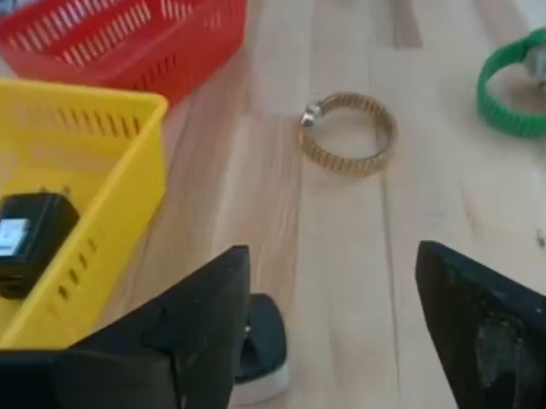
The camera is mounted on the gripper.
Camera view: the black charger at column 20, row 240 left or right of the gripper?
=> left
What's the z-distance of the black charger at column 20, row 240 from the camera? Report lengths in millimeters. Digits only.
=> 178
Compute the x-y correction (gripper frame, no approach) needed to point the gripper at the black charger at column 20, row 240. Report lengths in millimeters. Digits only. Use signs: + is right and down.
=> [-128, 26]
